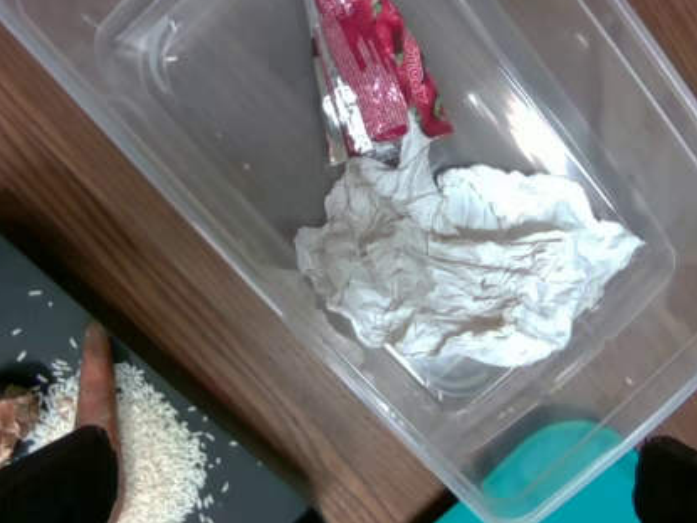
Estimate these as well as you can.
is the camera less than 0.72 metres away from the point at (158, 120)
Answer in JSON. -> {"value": true}
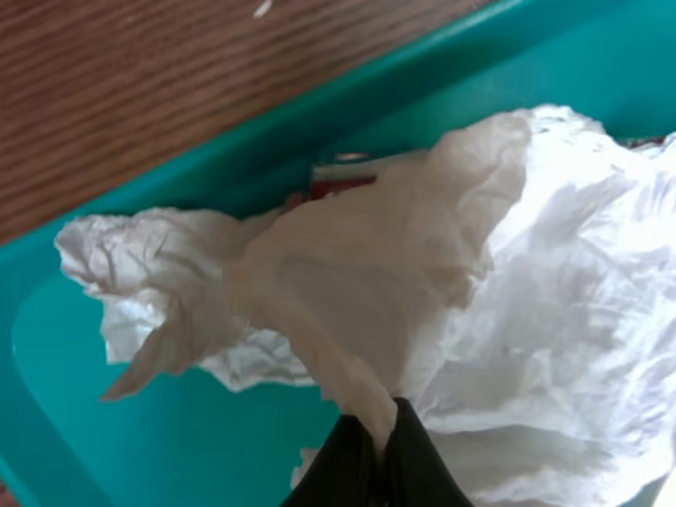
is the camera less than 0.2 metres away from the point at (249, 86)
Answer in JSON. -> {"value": true}
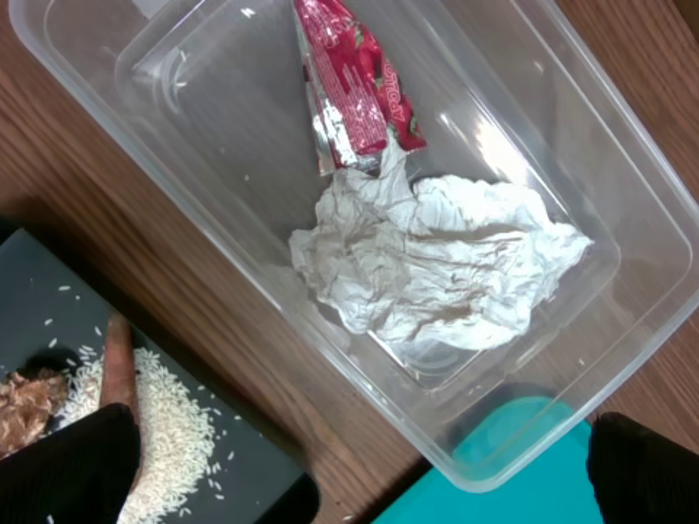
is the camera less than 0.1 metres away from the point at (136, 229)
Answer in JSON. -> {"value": false}
